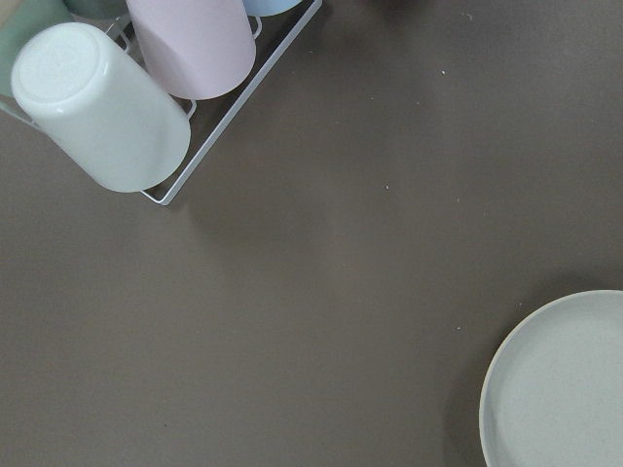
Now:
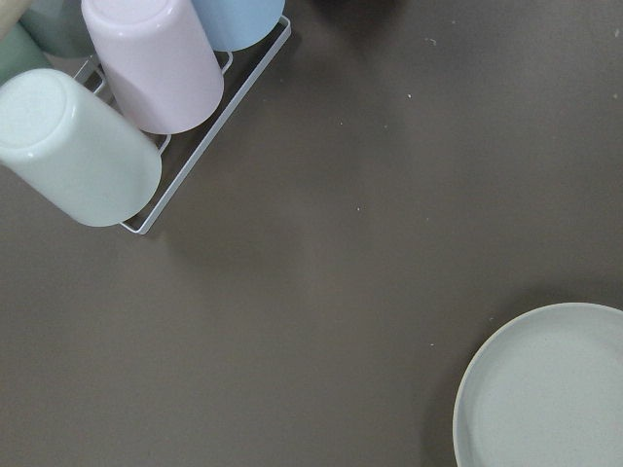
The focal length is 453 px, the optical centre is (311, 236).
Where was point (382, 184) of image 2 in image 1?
[411, 162]
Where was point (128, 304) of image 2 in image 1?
[149, 276]
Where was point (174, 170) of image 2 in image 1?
[200, 140]
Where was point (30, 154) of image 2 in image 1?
[60, 109]
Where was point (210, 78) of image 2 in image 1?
[243, 43]
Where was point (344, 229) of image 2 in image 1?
[371, 207]
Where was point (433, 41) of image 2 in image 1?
[470, 15]
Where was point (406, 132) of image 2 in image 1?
[438, 109]
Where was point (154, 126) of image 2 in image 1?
[183, 90]
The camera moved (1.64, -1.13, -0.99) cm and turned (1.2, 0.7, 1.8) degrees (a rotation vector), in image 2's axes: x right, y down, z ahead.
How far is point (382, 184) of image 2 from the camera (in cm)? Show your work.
Same point in image 1: (411, 162)
Lens distortion: small
Corrected for the turn = (411, 162) rotated by (-1.2, -0.7, -1.8) degrees = (403, 169)
Parallax in x = 403 - 382 = 21 px
Pixels from centre = 403 - 311 = 92 px
Depth = (focal length * move right - pixels from centre * move ahead) / parallax = (453 * 1.64 - 92 * (-0.99)) / 21 = (742.92 - (-91.08)) / 21 = 834 / 21 = 39.7 cm
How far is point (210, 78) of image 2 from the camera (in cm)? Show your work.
Same point in image 1: (243, 43)
Lens distortion: small
Corrected for the turn = (243, 43) rotated by (-1.2, -0.7, -1.8) degrees = (232, 56)
Parallax in x = 232 - 210 = 22 px
Pixels from centre = 232 - 311 = -79 px
Depth = (focal length * move right - pixels from centre * move ahead) / parallax = (453 * 1.64 - (-79) * (-0.99)) / 22 = (742.92 - 78.21) / 22 = 664.71 / 22 = 30.2 cm
